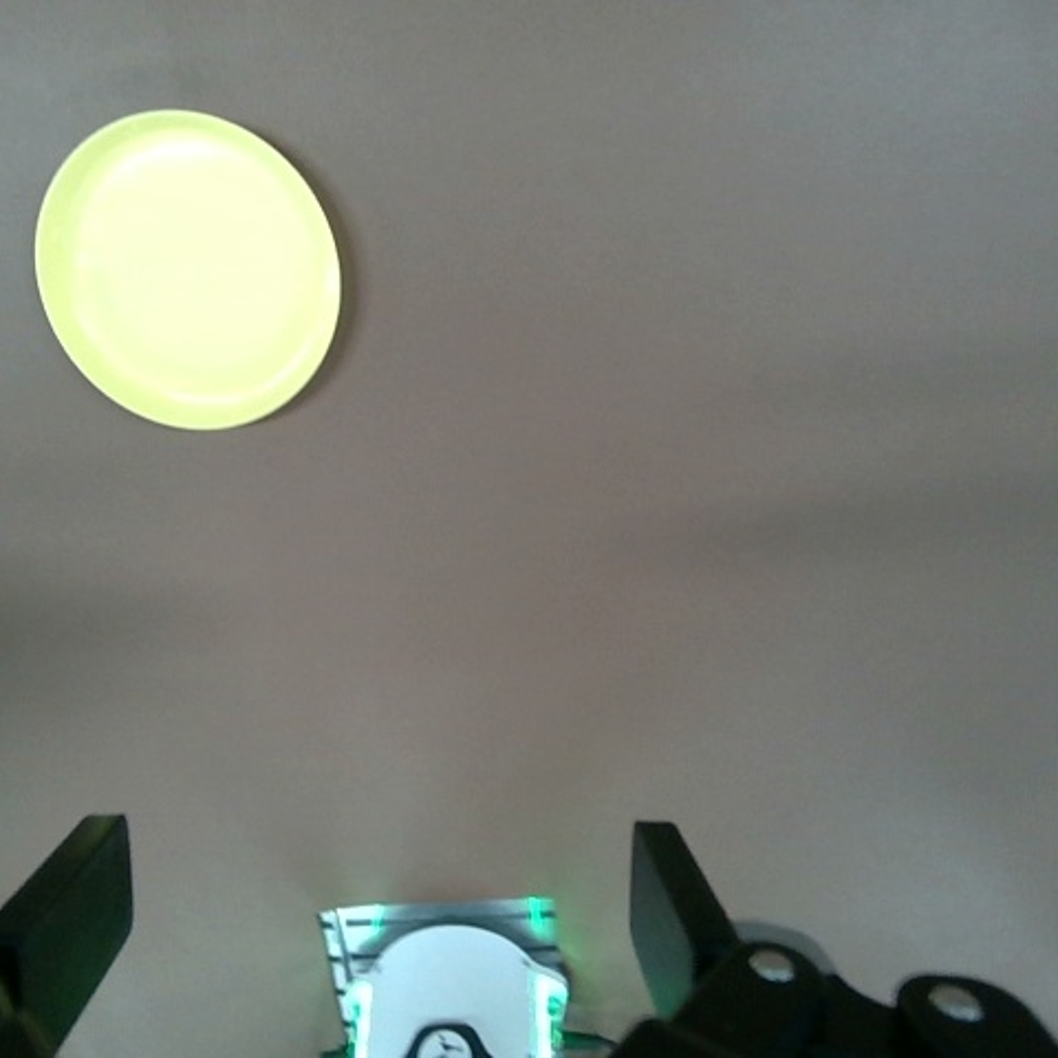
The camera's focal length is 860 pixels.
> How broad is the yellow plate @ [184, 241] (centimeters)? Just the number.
18.6
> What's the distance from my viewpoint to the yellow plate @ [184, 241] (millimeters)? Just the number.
517
